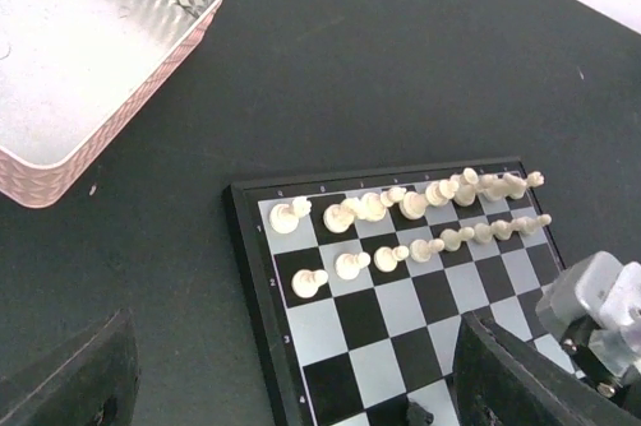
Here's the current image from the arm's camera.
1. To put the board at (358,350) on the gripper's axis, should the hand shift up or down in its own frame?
Down
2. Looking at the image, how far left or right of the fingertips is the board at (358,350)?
3.3 cm right
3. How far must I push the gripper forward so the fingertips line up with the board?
Approx. 14.5 cm
